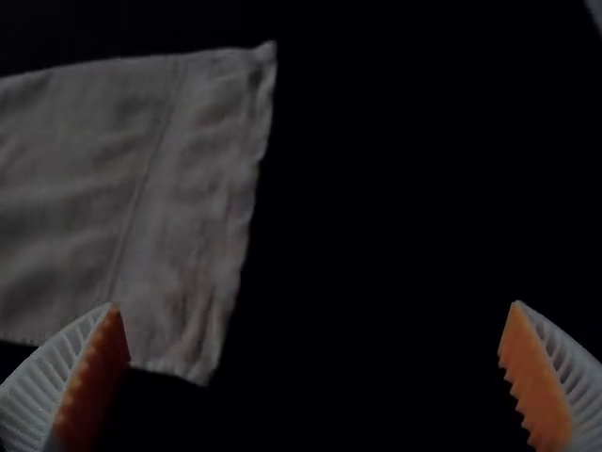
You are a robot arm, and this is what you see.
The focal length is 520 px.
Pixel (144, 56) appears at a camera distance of 42.9 cm.
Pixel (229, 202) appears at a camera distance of 33.6 cm.
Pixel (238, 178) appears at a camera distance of 34.5 cm.
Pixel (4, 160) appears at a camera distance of 36.9 cm.
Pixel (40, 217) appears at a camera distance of 34.0 cm.
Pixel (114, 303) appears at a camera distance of 30.8 cm.
